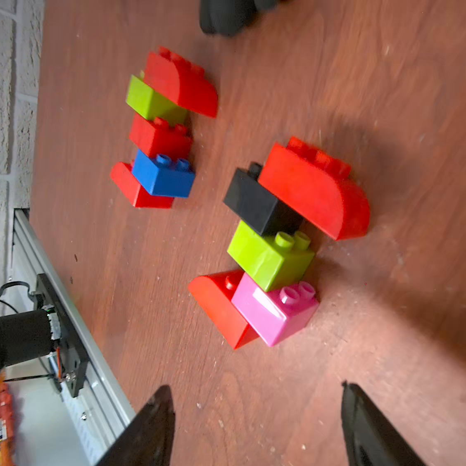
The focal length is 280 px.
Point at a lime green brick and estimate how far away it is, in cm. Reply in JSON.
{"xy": [275, 259], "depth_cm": 13.0}
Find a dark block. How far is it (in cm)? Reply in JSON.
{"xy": [256, 205], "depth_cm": 13.7}
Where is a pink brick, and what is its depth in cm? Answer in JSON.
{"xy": [278, 312], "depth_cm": 12.9}
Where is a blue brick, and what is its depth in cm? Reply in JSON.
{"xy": [165, 178], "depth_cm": 19.3}
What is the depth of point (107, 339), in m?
0.318
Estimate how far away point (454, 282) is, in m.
0.110
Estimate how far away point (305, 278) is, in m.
0.151
